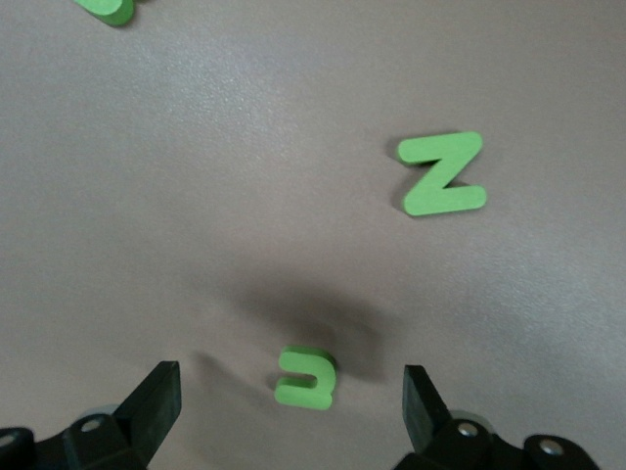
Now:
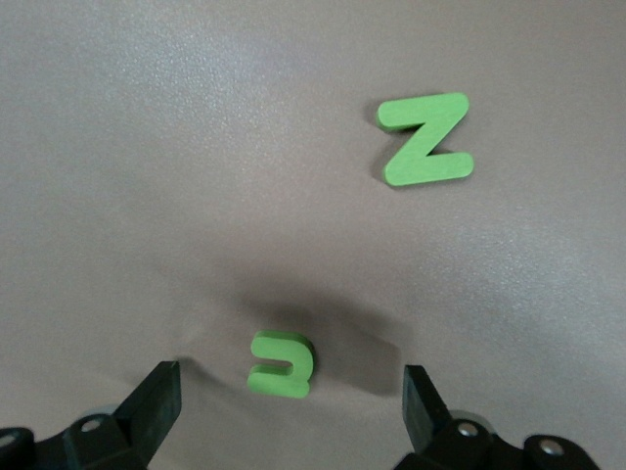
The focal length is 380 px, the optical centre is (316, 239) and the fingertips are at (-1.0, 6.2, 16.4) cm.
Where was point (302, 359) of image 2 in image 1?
[326, 373]
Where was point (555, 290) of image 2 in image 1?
[565, 313]
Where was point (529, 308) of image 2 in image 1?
[540, 331]
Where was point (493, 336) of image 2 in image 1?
[505, 356]
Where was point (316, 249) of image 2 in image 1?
[340, 271]
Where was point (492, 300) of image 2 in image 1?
[504, 321]
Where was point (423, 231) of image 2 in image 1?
[439, 257]
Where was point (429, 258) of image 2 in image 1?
[445, 282]
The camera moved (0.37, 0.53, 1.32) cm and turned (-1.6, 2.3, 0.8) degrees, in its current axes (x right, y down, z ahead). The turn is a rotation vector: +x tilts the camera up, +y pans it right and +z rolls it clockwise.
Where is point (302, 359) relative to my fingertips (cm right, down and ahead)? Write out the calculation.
In image 1: (326, 373)
Lens distortion: small
Corrected for the turn = (326, 373) rotated by (1.6, -2.3, -0.8) degrees = (312, 361)
Parallax in x = 312 - 302 = 10 px
Pixels from centre = 312 - 316 = -4 px
Depth = (focal length * move right - pixels from centre * move ahead) / parallax = (380 * 0.37 - (-4) * 1.32) / 10 = (140.6 - (-5.28)) / 10 = 145.88 / 10 = 14.6 cm
Right of the camera = (x - centre x) * depth / focal length = (302 - 316) * 14.6 / 380 = -0.5 cm
Down from the camera = (y - centre y) * depth / focal length = (359 - 239) * 14.6 / 380 = 4.6 cm
Offset = (right, down, depth) - fingertips = (-0.5, 4.6, 14.6) - (-1.0, 6.2, 16.4) = (0.5, -1.6, -1.8) cm
Would closing now pinch that exact spot? maybe
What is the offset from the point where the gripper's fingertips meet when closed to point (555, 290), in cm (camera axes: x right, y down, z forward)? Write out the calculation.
In image 1: (565, 313)
Lens distortion: small
Corrected for the turn = (565, 313) rotated by (1.6, -2.3, -0.8) degrees = (544, 297)
Parallax in x = 544 - 555 = -11 px
Pixels from centre = 544 - 316 = 228 px
Depth = (focal length * move right - pixels from centre * move ahead) / parallax = (380 * 0.37 - 228 * 1.32) / (-11) = (140.6 - 300.96) / (-11) = -160.36 / (-11) = 14.6 cm
Right of the camera = (x - centre x) * depth / focal length = (555 - 316) * 14.6 / 380 = 9.2 cm
Down from the camera = (y - centre y) * depth / focal length = (290 - 239) * 14.6 / 380 = 2.0 cm
Offset = (right, down, depth) - fingertips = (9.2, 2.0, 14.6) - (-1.0, 6.2, 16.4) = (10.2, -4.2, -1.8) cm
Would closing now pinch that exact spot? no
